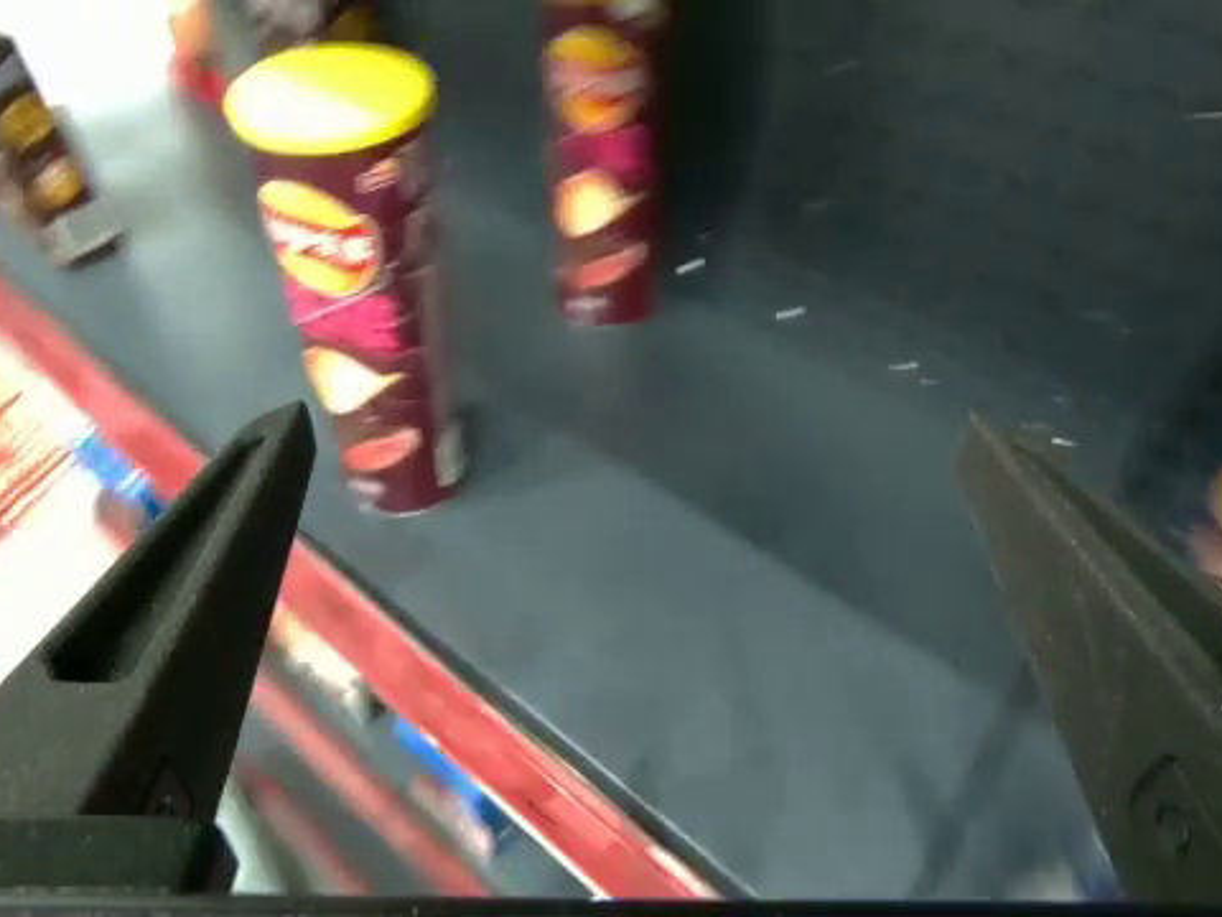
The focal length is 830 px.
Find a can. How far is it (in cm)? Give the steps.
Pixel: (596, 238)
Opposite edges: (552, 160), (654, 164)
Apparent span = sqrt((654 - 552)**2 + (164 - 160)**2) = 102 px
True span ~ 5.8 cm
Distance = focal length * true span / apparent span = 830 * 5.8 / 102 = 47.2 cm
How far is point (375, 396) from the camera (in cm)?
36.2
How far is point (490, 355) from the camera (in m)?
0.50
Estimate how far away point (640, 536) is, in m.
0.41
